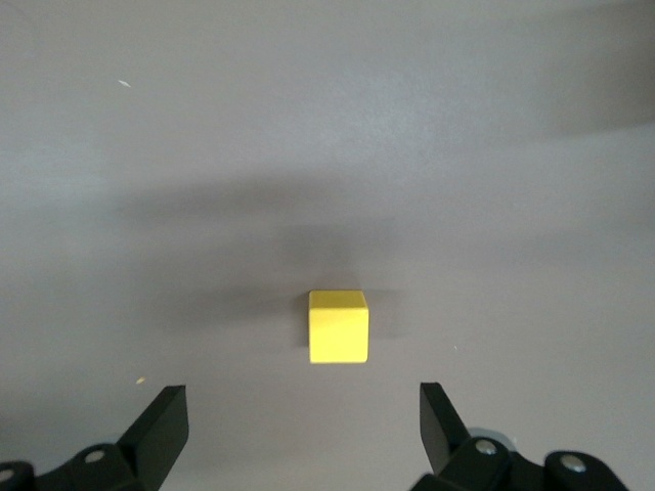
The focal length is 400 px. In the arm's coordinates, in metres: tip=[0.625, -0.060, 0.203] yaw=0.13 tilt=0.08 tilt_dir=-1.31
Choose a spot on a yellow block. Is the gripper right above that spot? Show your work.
Yellow block: at (338, 311)
Spot straight below the gripper: (313, 267)
Gap right in the image: about 0.021 m
Gap up in the image: about -0.026 m
Image right, in the arm's axes = (cos(yaw), sin(yaw)) = (cos(0.13), sin(0.13)) = (0.992, 0.130)
Image up, in the arm's axes = (-sin(yaw), cos(yaw)) = (-0.130, 0.992)
Move = gap right * image right + gap up * image up = 0.021 * (0.992, 0.130) + (-0.026) * (-0.130, 0.992) = (0.024, -0.023) m
Goal = tip + move = (0.625, -0.060) + (0.024, -0.023) = (0.649, -0.083) m
Length of the move = sqrt(0.024^2 + (-0.023)^2) = 0.033 m
Lined up (within 0.02 m)? 0.033 >= 0.02, so no
